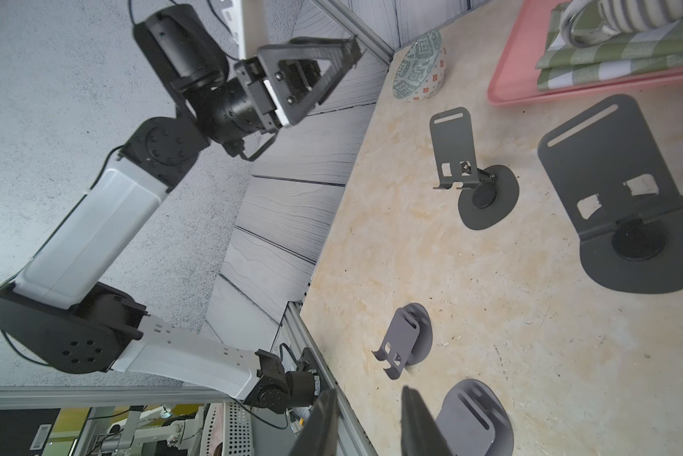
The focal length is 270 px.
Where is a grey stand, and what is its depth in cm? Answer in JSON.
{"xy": [406, 345], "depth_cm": 37.9}
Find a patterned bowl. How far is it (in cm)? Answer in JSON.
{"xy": [419, 78], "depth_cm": 46.7}
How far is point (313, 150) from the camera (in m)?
0.707
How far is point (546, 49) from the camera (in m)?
0.332
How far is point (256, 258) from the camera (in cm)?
71.6
